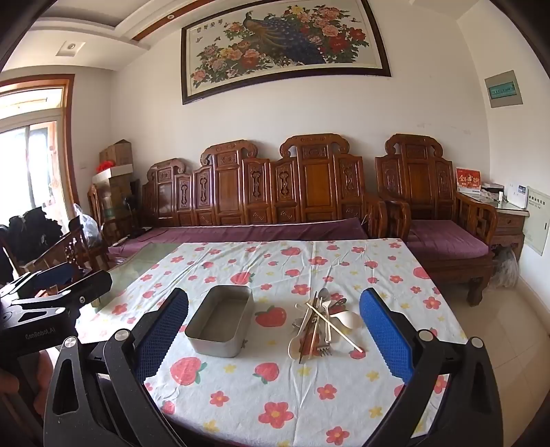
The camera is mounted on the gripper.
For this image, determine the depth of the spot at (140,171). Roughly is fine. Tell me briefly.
About 1.9 m from the camera.
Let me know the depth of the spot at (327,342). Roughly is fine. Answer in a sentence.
The spot at (327,342) sits about 0.4 m away.
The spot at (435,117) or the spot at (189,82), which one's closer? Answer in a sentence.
That's the spot at (435,117).
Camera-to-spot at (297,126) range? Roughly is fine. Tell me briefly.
Estimated at 1.5 m.
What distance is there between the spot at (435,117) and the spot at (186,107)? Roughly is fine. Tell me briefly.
approx 2.2 m
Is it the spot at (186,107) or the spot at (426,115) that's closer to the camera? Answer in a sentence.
It's the spot at (426,115).
